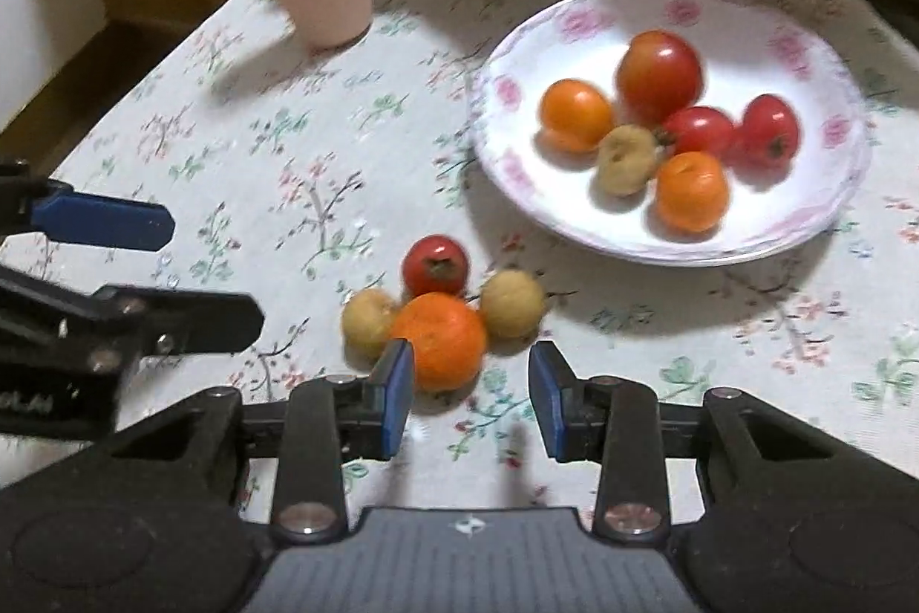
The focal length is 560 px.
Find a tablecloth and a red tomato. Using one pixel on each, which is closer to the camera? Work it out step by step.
Tablecloth: pixel (873, 327), depth ≈ 17.1 cm
Red tomato: pixel (436, 265), depth ≈ 20.7 cm
Compare the depths: 17.1 < 20.7
Answer: tablecloth
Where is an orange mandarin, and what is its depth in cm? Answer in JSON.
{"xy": [442, 338], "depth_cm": 18.6}
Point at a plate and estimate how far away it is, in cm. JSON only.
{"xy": [828, 186], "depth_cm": 18.5}
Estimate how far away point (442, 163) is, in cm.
27.2
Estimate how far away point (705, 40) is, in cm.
26.5
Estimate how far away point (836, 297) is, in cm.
18.4
